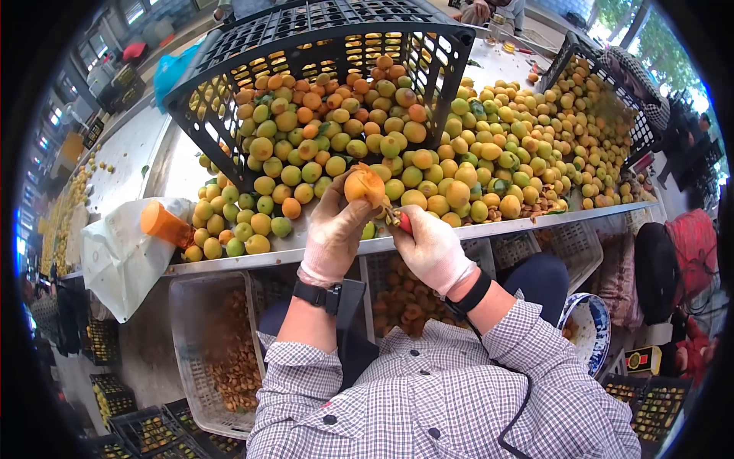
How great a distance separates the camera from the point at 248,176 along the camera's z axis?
47.6 centimetres

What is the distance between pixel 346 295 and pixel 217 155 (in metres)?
0.349

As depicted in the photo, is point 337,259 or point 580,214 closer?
point 337,259

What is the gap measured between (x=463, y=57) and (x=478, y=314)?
15.61 inches

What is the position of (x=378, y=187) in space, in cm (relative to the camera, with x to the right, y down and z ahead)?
(0.1, -6.4, 29.3)

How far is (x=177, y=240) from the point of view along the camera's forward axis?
1.351ft

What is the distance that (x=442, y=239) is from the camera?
289 mm

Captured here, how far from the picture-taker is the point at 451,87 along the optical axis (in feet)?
1.137

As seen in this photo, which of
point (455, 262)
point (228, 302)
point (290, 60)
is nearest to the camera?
point (455, 262)

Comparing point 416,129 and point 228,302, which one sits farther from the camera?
point 228,302

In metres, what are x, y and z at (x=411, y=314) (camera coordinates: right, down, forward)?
(0.112, 0.250, 0.730)

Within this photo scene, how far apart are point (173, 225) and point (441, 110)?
0.653m

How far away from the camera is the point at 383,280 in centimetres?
82.2

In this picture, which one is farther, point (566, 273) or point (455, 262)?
point (566, 273)

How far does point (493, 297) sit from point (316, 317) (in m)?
0.241

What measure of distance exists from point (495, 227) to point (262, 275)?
662 millimetres

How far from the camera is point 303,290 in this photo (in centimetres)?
30.2

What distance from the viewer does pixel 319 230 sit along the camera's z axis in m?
0.296

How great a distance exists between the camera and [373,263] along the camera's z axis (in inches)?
32.38

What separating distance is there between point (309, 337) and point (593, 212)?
781mm

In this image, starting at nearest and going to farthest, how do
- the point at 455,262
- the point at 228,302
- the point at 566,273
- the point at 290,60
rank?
the point at 455,262 < the point at 566,273 < the point at 290,60 < the point at 228,302

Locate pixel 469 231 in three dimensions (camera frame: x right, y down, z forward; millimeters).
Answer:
(178, -13, 429)

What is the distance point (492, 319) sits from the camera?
0.909 ft
